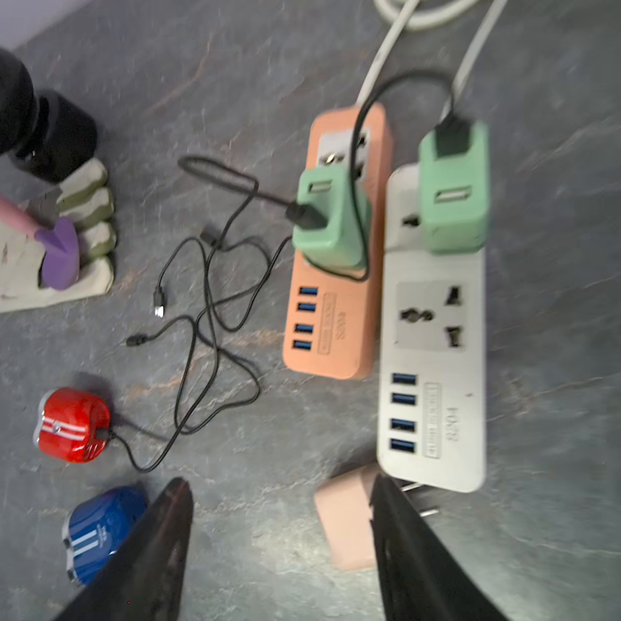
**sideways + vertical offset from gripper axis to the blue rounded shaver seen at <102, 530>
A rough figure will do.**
left by 13 cm / down by 17 cm

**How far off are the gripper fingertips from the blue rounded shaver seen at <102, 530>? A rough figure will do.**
24 cm

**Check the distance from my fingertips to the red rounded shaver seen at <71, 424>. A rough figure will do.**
27 cm

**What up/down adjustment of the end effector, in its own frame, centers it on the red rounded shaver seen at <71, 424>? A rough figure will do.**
down by 13 cm

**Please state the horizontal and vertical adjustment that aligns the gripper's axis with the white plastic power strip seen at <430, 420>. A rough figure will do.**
right by 8 cm / down by 4 cm

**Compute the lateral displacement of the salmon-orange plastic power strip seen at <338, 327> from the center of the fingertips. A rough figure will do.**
right by 3 cm

